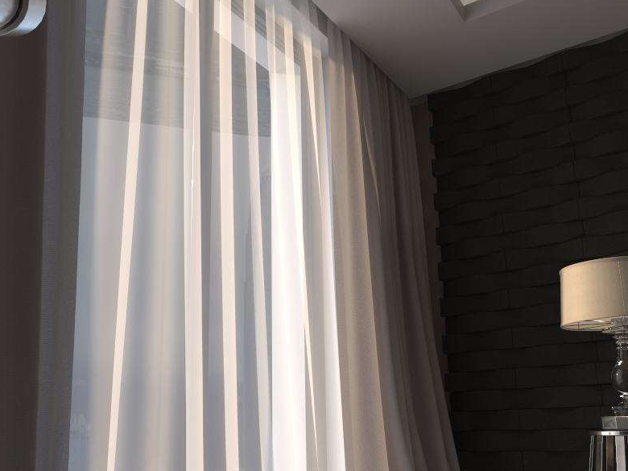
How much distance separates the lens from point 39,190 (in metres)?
1.60

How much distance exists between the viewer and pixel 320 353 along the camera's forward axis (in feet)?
9.55

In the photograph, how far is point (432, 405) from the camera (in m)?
3.40

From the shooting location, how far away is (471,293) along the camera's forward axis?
3.68 meters

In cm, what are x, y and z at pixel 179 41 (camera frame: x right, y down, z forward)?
(-44, -63, 235)

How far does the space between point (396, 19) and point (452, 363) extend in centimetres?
177

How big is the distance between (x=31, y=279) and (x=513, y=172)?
275 centimetres

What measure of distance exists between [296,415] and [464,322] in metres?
1.33

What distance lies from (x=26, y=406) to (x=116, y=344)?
0.44 metres

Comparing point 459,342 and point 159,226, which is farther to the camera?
point 459,342

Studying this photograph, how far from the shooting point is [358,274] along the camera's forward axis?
320cm

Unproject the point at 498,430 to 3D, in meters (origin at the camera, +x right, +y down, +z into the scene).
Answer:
(0.92, 0.98, 3.48)

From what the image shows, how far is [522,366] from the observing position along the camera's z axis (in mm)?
3473

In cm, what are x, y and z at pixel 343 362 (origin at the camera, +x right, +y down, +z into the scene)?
(13, 54, 301)

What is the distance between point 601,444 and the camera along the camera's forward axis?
255cm

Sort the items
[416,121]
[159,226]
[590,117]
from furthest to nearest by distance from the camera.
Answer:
[416,121]
[590,117]
[159,226]

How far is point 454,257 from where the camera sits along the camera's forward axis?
3.81 m

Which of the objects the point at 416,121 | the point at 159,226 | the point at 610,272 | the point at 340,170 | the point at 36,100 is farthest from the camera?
the point at 416,121

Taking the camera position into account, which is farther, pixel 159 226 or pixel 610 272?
pixel 610 272

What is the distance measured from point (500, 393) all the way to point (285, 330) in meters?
1.42

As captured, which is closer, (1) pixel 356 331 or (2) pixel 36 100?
(2) pixel 36 100

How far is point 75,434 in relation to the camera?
1.76 meters

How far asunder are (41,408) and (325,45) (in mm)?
2491
